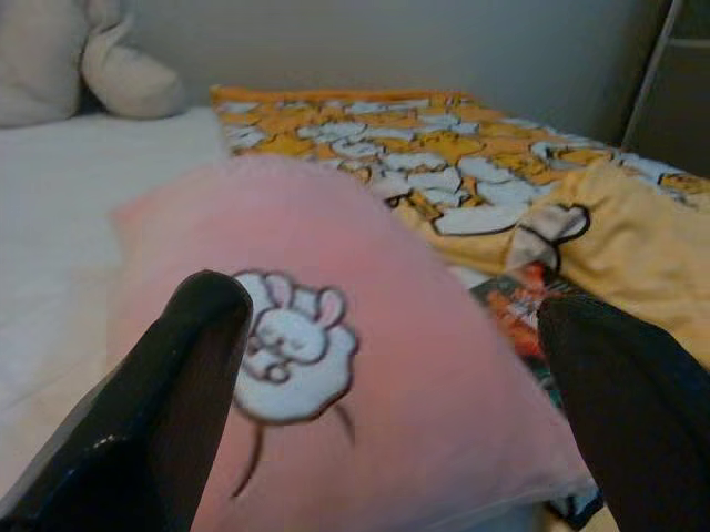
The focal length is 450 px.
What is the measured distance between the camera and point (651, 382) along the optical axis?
0.067 meters

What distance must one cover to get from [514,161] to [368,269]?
66.6 cm

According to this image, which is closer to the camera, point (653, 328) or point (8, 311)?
point (653, 328)

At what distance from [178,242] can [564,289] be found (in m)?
0.345

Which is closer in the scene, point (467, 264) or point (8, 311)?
point (8, 311)

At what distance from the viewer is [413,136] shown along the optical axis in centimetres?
92.6

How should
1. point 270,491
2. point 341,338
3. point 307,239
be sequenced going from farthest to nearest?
point 307,239 → point 341,338 → point 270,491

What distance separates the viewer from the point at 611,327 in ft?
0.262

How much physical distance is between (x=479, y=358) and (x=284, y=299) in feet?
0.337

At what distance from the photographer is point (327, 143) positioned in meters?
0.861

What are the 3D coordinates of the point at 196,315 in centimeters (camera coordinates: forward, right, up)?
(7.9, -2.8, -0.9)

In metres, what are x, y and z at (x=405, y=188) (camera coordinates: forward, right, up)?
(0.601, 0.063, 0.103)

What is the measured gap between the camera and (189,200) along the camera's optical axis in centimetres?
30.8

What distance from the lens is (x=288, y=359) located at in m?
0.191

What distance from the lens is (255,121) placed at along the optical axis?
96.7 cm

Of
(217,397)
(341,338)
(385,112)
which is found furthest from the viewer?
(385,112)

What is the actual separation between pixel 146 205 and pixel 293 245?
0.190 metres

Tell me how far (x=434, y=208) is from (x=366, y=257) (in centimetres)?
32.5

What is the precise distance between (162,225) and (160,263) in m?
0.051

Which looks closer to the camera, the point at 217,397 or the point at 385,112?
the point at 217,397

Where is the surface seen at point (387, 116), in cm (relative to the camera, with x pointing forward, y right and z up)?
(106.2, 7.0, 35.2)

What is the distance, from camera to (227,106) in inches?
41.64

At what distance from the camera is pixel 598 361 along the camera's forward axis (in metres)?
0.081
